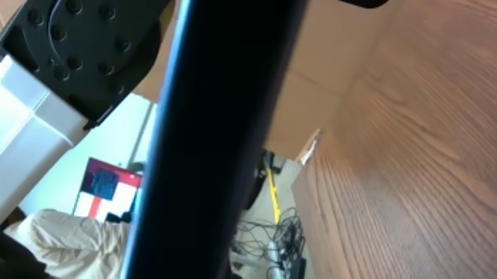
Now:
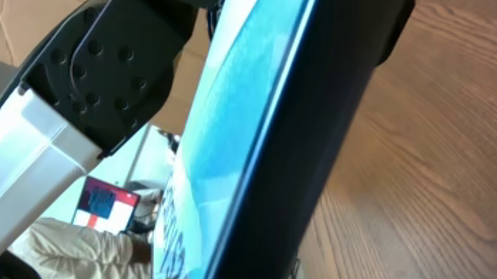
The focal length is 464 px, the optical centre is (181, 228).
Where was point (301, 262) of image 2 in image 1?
[306, 240]
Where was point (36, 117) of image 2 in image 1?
[16, 85]
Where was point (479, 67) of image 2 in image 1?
[490, 30]
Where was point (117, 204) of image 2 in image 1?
[120, 185]
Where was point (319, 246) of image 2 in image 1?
[324, 222]
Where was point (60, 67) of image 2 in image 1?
[38, 29]
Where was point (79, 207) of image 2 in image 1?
[81, 189]
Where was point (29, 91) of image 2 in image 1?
[7, 58]
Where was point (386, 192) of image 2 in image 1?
[392, 165]
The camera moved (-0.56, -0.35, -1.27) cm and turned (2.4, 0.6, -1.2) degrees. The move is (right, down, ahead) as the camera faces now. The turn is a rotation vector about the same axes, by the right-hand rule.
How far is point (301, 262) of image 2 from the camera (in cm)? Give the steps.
Same point in image 1: (306, 240)
Lens distortion: small
Without the rotation = (306, 240) rotated by (-2.4, -0.6, 1.2) degrees = (301, 262)
Shift in x = 301 - 301 = 0 px, too small to triangulate
Depth by eye ≈ 78.1 cm
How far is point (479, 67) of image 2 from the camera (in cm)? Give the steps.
Same point in image 1: (490, 30)
Lens distortion: small
Without the rotation = (490, 30) rotated by (-2.4, -0.6, 1.2) degrees = (482, 60)
Shift in y = 60 - 67 = -7 px, too small to triangulate
Depth by eye ≈ 52.8 cm
